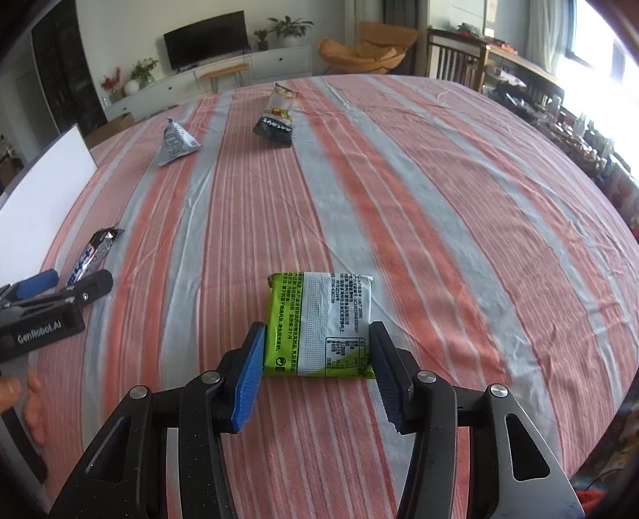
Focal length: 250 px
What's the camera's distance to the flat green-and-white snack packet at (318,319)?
The flat green-and-white snack packet at (318,319) has a depth from the camera of 115 millimetres.
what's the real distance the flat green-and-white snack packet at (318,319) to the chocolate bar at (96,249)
The estimated distance from the chocolate bar at (96,249) to the flat green-and-white snack packet at (318,319) is 203 millimetres.
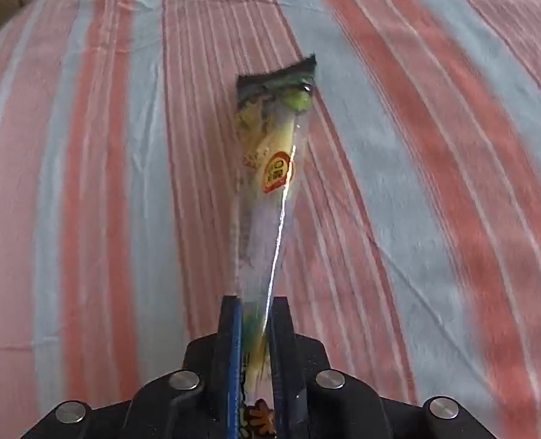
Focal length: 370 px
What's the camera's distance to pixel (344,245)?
Pixel (344,245) has a depth from the camera of 145 millimetres.
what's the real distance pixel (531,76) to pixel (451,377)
The estimated distance from pixel (451,377) to pixel (531,76) is 148 millimetres.
